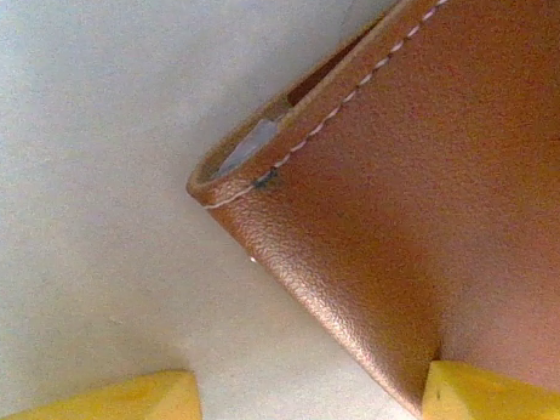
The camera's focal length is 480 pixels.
Q: What depth would a depth sensor at the camera report for point (509, 98)?
Options: 11.0 centimeters | 7.2 centimeters
A: 7.2 centimeters
Q: Who's closer to the camera, point (207, 183) or point (496, 295)?
Options: point (496, 295) | point (207, 183)
A: point (207, 183)
Q: Is the distance from the camera to point (190, 381) greater than the distance to point (96, 85)?
Options: Yes | No
A: Yes
Q: Please tell me the depth of point (503, 213) as seen from the camera.
Options: 2.1 centimeters | 1.0 centimeters | 4.0 centimeters | 7.9 centimeters
A: 7.9 centimeters
Q: Where along the depth axis is point (173, 345), counting from the camera?
Options: 8.6 centimeters | 16.9 centimeters
A: 8.6 centimeters
Q: need distance point (509, 98) to point (207, 183)
Options: 2.6 centimeters | 4.8 centimeters | 8.8 centimeters
A: 4.8 centimeters
Q: Measure point (190, 381) to point (96, 85), straight line.
Options: 5.5 centimeters | 10.4 centimeters | 1.5 centimeters | 2.9 centimeters
A: 5.5 centimeters
